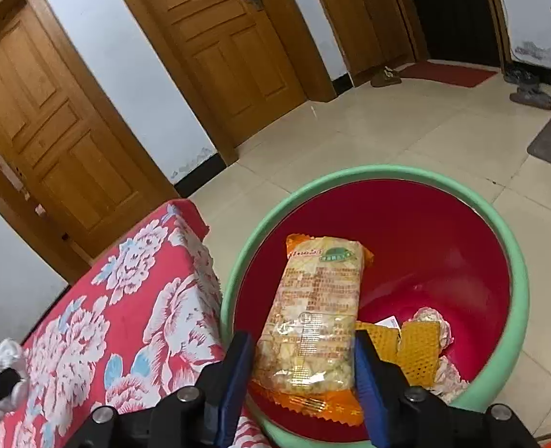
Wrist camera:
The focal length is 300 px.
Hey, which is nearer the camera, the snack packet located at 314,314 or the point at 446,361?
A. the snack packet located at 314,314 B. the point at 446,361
A.
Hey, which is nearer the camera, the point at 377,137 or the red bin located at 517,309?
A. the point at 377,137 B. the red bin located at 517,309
B.
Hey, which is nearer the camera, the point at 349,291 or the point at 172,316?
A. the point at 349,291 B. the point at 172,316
A.
